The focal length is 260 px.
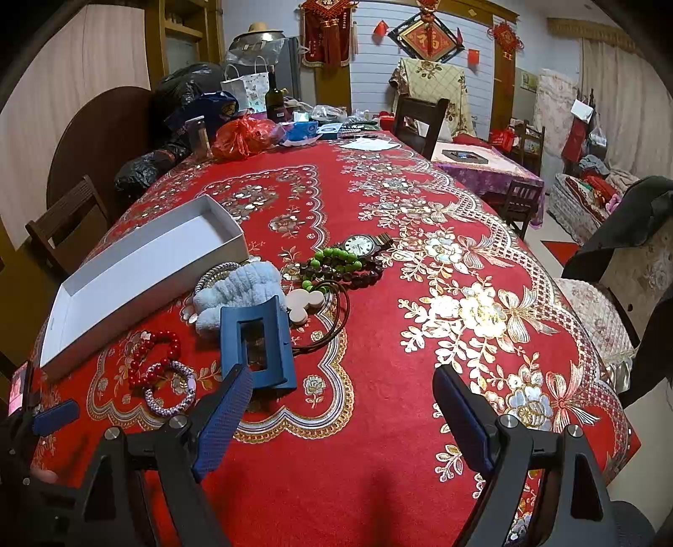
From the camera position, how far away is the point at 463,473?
128mm

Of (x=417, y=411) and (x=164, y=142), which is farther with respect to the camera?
(x=164, y=142)

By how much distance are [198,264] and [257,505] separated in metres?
0.240

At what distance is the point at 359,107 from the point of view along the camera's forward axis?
226.3 centimetres

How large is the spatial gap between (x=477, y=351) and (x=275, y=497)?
190 millimetres

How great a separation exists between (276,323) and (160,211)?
508mm

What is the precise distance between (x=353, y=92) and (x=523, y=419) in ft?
9.951

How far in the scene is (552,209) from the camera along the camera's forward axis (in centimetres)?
191.0

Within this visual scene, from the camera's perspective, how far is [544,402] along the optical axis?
0.151 metres

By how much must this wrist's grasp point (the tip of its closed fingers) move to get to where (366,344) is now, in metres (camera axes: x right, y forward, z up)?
(0.022, 0.079, -0.001)

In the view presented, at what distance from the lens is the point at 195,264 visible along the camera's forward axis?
0.252 m

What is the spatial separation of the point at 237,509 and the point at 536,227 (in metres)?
2.607

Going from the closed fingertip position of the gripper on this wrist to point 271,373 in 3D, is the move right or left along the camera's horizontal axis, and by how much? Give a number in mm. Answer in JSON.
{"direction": "left", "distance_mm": 45}

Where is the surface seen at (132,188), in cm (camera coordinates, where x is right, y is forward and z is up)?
(-78.7, 68.9, 42.1)

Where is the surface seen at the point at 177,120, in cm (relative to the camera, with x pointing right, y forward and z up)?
(-61.6, 67.0, 68.4)

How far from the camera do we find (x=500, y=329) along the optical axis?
0.677 ft

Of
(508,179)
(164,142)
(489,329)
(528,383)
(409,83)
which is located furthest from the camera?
(409,83)

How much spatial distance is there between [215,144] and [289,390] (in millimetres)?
860

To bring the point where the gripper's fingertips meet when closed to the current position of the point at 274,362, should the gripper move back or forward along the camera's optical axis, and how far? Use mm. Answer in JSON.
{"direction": "forward", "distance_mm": 37}

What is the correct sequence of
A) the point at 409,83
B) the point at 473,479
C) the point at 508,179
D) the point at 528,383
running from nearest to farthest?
the point at 473,479
the point at 528,383
the point at 508,179
the point at 409,83

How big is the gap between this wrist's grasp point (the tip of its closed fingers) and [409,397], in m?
0.075

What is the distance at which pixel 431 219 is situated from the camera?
346 mm

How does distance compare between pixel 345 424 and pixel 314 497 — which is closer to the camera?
pixel 314 497

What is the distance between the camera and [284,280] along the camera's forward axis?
0.878 ft

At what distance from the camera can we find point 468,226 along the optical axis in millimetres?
332

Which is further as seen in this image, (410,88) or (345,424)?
(410,88)

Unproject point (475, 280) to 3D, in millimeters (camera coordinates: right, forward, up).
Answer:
(149, 254, 21)
